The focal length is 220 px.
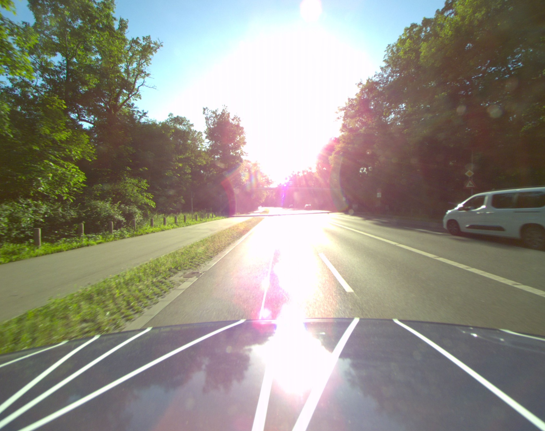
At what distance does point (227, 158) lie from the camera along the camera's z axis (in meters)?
46.3

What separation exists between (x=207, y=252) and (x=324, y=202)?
6976cm

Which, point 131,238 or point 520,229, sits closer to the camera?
point 520,229

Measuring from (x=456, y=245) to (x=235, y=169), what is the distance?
4469 cm

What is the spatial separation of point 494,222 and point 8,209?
1698 centimetres

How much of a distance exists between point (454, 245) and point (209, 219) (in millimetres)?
21832

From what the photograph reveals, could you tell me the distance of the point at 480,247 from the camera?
7305 millimetres

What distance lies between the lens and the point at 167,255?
8.10 metres

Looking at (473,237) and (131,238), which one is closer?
(473,237)

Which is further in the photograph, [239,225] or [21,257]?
[239,225]

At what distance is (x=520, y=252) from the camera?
21.1 feet

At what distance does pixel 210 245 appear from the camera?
31.3 ft

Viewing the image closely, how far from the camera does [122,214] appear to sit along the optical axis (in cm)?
1328

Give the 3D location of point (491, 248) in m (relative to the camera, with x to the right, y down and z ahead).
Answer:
(7.33, 1.09, 7.07)

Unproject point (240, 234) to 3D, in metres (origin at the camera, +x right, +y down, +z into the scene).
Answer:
(-1.85, 1.12, 13.22)

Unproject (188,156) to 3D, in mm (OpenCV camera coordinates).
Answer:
(-18509, -13050, 49415)

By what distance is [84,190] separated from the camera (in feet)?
42.9

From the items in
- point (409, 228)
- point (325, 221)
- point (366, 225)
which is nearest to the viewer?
point (409, 228)

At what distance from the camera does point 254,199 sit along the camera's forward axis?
237ft

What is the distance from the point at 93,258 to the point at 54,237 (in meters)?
3.40

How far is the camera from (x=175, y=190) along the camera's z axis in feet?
82.8

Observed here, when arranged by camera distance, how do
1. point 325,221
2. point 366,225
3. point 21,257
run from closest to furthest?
point 21,257 < point 366,225 < point 325,221

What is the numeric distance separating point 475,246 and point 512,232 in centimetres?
113
